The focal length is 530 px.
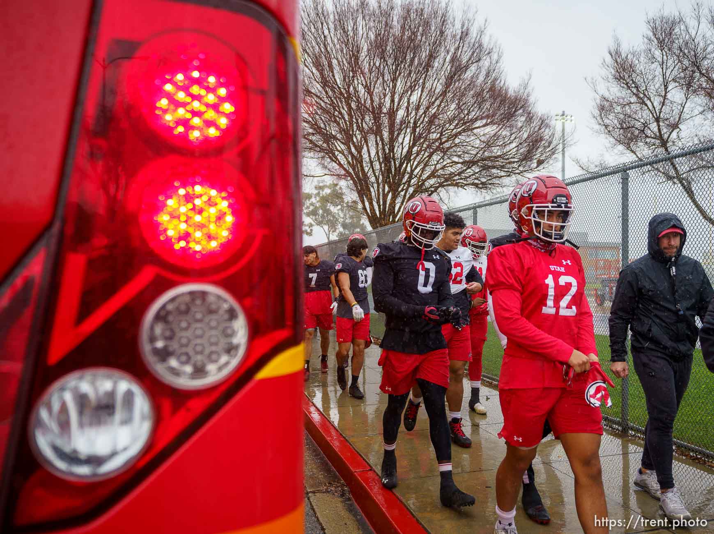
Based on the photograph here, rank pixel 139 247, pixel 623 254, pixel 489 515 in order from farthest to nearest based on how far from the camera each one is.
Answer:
pixel 623 254, pixel 489 515, pixel 139 247

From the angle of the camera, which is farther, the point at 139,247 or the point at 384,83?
the point at 384,83

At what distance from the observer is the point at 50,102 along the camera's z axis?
833 millimetres

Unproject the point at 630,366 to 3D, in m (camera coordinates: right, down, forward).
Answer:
(4.08, 1.49, 7.86)

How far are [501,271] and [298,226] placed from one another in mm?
2274

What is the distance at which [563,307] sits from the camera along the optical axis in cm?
310

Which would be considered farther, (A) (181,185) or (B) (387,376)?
(B) (387,376)

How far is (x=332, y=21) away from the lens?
17078 millimetres

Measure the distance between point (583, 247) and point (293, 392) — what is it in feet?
20.2

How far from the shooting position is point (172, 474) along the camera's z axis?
858 millimetres

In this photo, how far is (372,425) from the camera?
19.3 ft

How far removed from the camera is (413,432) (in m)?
5.69

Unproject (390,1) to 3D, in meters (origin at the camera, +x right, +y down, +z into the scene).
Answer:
(1.05, -8.33, 16.56)

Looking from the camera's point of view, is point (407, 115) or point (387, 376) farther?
point (407, 115)

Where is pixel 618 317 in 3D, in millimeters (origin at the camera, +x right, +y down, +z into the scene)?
(2009, 386, 4047)

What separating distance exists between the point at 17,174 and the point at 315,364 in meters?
9.33

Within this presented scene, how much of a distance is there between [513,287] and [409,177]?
17.4 metres

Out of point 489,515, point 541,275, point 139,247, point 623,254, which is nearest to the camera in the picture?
point 139,247

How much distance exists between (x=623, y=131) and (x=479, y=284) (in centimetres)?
1422

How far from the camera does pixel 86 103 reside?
85 cm

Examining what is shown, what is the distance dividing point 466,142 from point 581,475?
1722cm

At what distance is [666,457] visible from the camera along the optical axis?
3707 mm

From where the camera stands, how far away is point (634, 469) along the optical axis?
454cm
